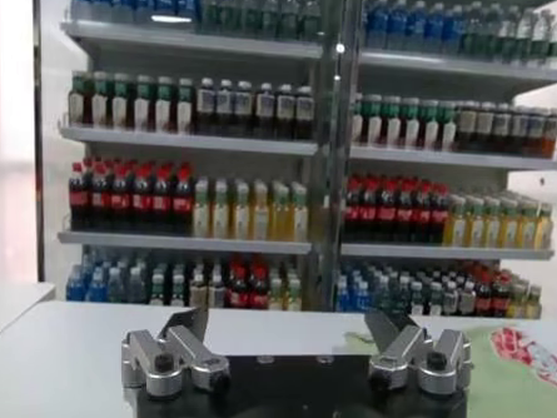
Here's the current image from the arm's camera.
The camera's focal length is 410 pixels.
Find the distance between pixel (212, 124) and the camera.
The z-distance from the camera to pixel (212, 124) is 1.445 m.
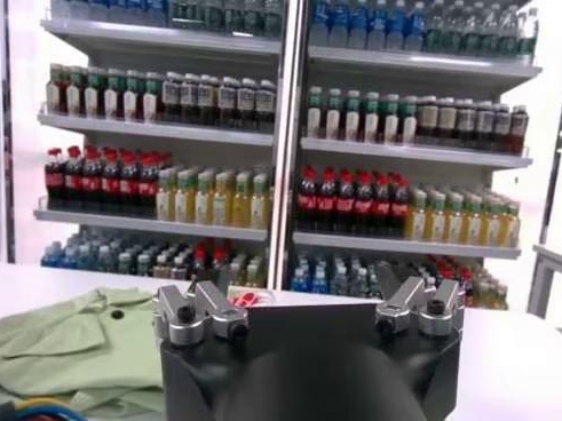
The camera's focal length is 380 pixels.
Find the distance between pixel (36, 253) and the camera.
The z-distance from the camera to pixel (36, 253) is 2.227 m.
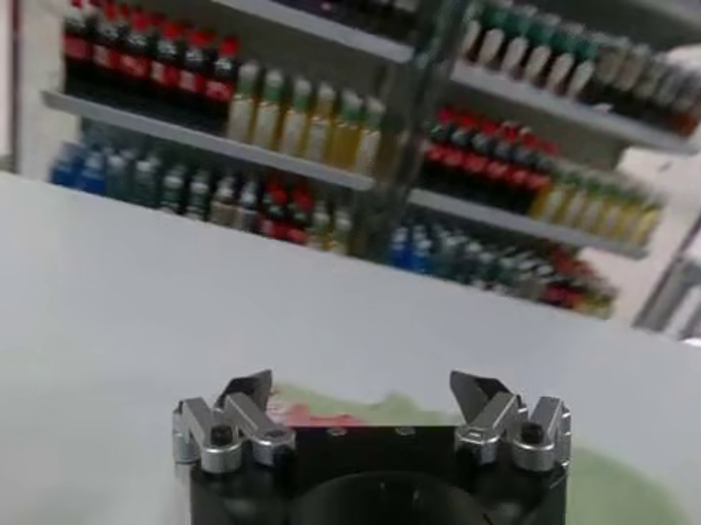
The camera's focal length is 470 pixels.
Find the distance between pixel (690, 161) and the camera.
The z-distance from the camera to pixel (690, 161) is 1.587 m.
